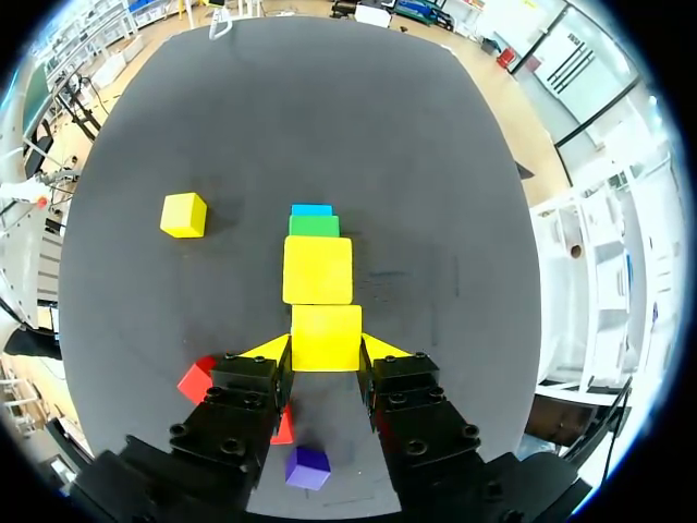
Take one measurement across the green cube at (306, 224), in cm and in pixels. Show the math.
Physical size ≈ 2.9 cm
Edges: (288, 224), (338, 226)
Size in the image = √((338 − 288)² + (226 − 224)²) = 50 px
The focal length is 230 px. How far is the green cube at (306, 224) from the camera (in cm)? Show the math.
Depth = focal length × physical size / size in the image = 230 × 2.9 / 50 = 13.3 cm
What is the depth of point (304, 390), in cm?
16.4
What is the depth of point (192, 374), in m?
0.127
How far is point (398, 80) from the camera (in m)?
0.261
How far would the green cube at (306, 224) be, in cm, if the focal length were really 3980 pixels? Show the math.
Depth = focal length × physical size / size in the image = 3980 × 2.9 / 50 = 230.8 cm
